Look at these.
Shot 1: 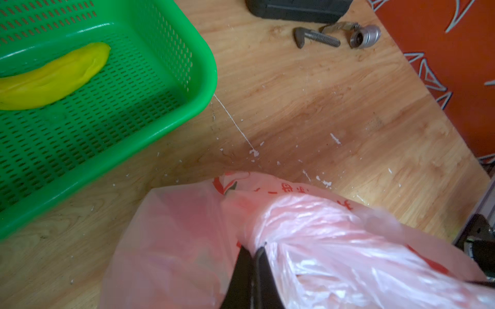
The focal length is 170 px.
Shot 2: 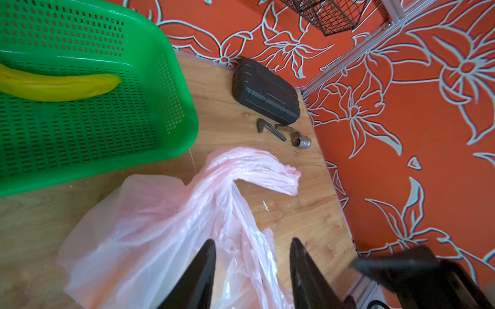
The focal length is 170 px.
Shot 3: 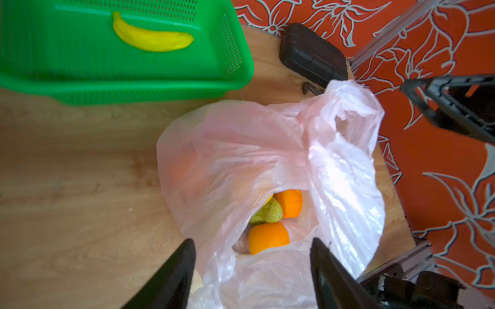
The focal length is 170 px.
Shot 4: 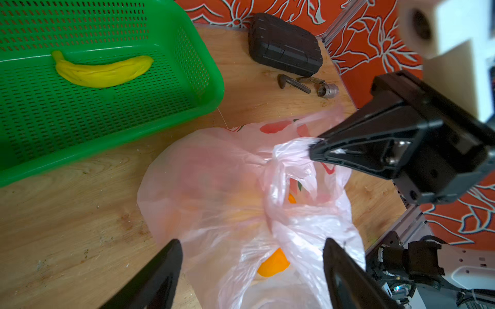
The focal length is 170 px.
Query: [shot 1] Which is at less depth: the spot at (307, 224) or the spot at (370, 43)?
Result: That would be the spot at (307, 224).
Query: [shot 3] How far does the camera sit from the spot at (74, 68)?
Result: About 306 millimetres.
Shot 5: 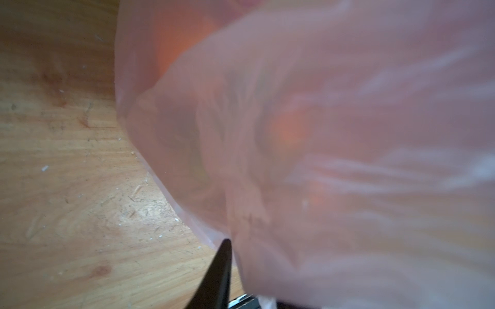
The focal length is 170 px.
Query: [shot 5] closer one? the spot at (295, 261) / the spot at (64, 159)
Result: I'd say the spot at (295, 261).
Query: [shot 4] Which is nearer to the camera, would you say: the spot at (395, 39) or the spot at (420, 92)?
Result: The spot at (420, 92) sits closer.
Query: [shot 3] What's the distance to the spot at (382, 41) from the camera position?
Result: 721 millimetres.
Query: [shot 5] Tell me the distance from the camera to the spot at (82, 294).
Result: It's roughly 174 millimetres from the lens.
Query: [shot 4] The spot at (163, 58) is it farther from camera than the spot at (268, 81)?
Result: no
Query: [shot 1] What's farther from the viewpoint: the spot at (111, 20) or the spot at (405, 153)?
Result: That's the spot at (405, 153).
